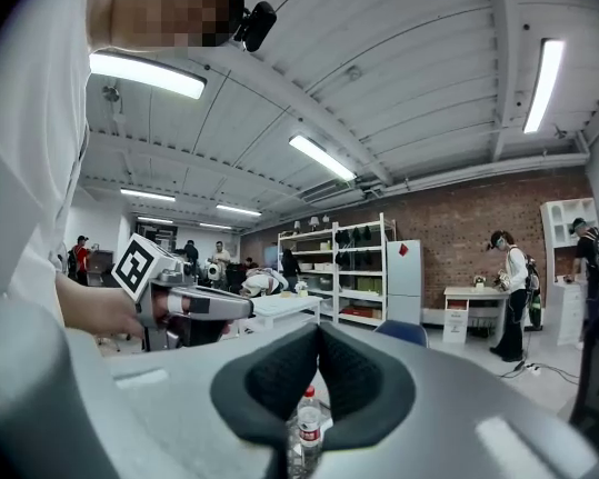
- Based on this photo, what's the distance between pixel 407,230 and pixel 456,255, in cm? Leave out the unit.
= 97.8
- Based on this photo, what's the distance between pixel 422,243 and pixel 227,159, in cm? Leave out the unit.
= 370.7
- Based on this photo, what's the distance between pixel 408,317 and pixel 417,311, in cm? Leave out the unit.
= 16.8
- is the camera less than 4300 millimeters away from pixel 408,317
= yep
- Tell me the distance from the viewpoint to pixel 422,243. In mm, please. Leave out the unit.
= 2487
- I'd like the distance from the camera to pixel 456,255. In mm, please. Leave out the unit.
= 2040
